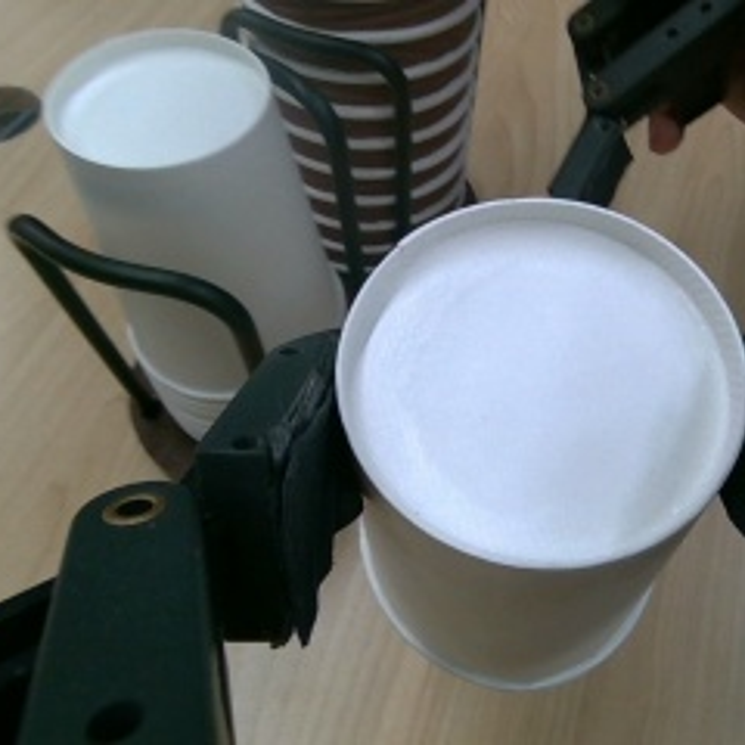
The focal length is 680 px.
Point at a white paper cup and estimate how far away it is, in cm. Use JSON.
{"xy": [544, 367], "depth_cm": 9.2}
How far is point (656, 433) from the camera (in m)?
0.087
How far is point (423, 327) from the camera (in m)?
0.094
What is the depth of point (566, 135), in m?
0.385
